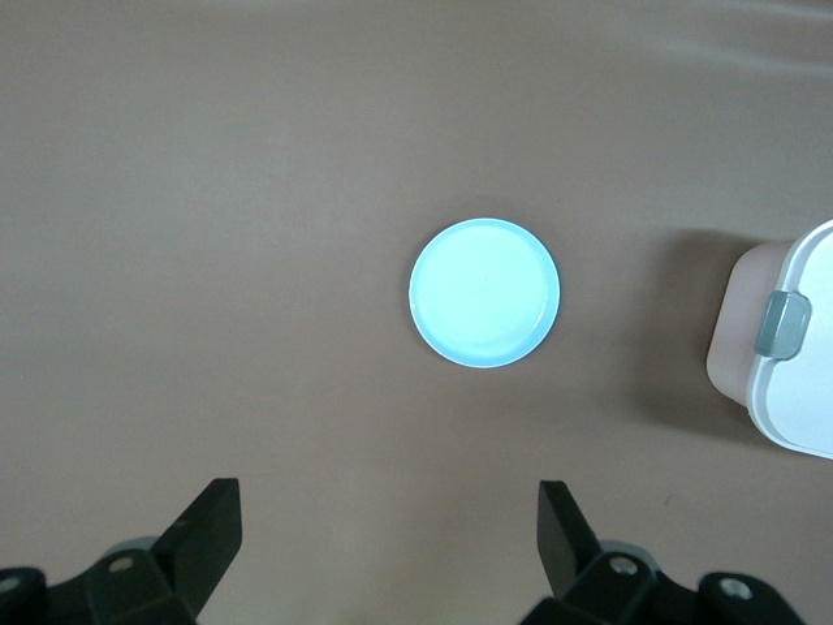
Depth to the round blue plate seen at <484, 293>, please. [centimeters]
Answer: 63.5 cm
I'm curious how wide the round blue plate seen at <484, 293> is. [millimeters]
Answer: 187 mm
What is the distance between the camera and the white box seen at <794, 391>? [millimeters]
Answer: 491 mm
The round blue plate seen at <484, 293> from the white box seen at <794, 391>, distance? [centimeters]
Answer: 33.7 cm
